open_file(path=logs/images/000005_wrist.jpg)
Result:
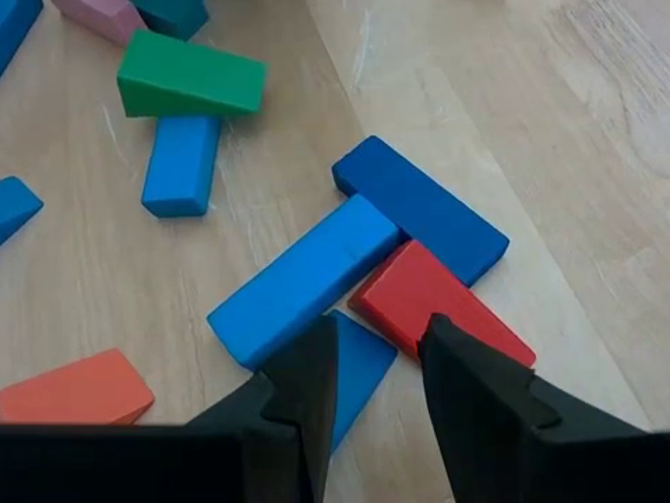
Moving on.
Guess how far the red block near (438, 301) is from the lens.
Estimated at 151 mm.
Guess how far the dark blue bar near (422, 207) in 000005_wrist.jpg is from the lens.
It's roughly 171 mm from the lens.
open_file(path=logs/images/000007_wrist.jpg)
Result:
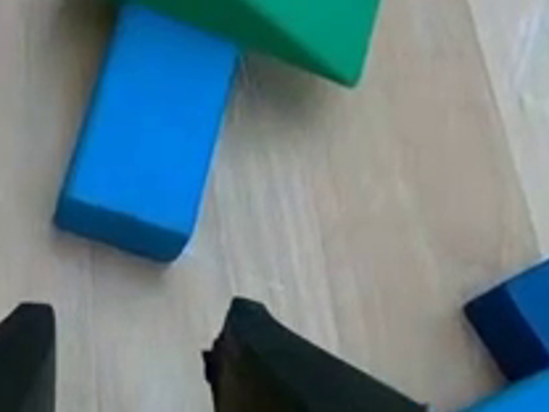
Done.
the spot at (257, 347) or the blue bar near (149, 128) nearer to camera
The spot at (257, 347), it seems.
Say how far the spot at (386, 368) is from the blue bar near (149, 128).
Around 64 mm.
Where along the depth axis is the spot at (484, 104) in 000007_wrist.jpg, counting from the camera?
Roughly 207 mm from the viewpoint.
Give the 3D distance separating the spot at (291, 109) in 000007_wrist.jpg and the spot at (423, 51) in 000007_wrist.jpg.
roughly 38 mm
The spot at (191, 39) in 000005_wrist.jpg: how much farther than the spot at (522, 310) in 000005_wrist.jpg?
Roughly 88 mm.
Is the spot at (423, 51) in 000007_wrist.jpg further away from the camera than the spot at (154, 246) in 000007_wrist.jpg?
Yes.
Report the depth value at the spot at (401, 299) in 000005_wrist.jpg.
I'd estimate 149 mm.
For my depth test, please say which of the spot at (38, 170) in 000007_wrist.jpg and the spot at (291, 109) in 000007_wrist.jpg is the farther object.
Looks like the spot at (291, 109) in 000007_wrist.jpg.
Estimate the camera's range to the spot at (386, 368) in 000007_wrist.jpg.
I'd say 171 mm.
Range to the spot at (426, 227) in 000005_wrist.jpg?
Approximately 167 mm.
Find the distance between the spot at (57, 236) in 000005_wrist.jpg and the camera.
Its depth is about 207 mm.
